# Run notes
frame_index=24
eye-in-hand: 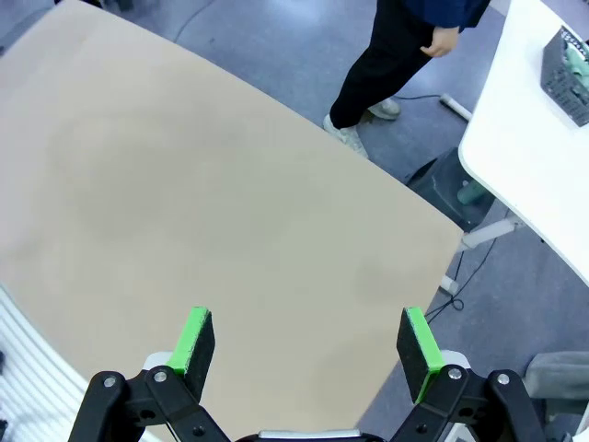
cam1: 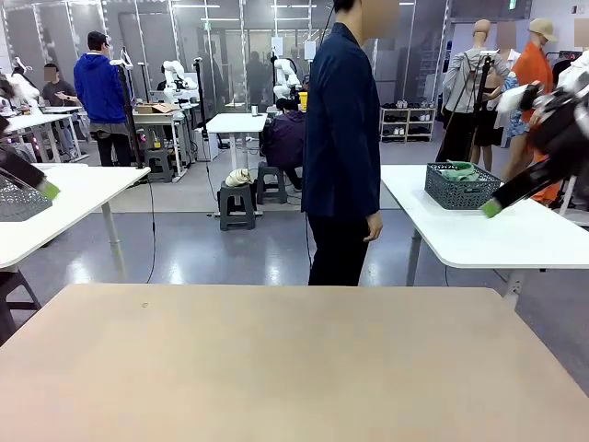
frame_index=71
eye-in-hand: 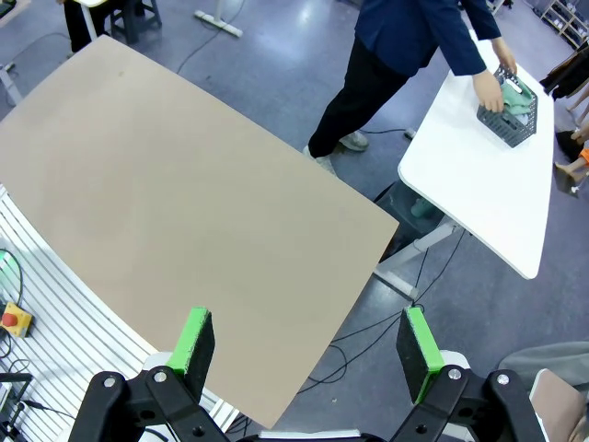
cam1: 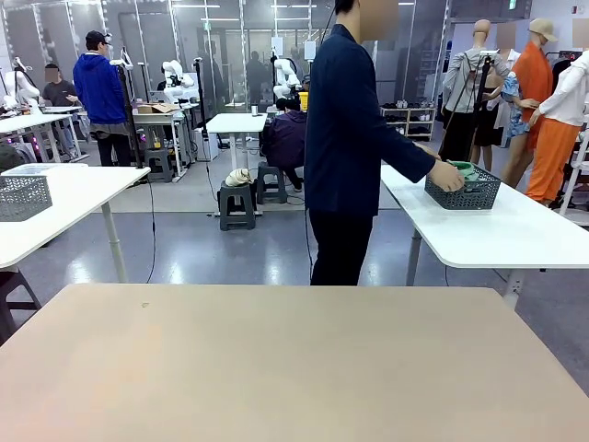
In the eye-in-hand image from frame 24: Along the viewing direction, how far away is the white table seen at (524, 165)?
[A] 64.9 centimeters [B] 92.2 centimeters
[A] 64.9 centimeters
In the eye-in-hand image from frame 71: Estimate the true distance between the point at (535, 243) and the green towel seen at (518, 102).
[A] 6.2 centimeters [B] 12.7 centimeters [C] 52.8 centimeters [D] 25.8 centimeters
[C] 52.8 centimeters
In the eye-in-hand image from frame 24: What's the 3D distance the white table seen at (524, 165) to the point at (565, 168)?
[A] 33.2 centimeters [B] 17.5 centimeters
[B] 17.5 centimeters
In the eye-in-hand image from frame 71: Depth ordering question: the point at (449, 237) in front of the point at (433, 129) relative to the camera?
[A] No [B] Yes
[A] No
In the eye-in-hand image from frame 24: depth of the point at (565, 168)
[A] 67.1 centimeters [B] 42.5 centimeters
[A] 67.1 centimeters
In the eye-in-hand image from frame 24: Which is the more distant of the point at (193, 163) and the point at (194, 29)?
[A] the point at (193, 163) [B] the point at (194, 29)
[B] the point at (194, 29)
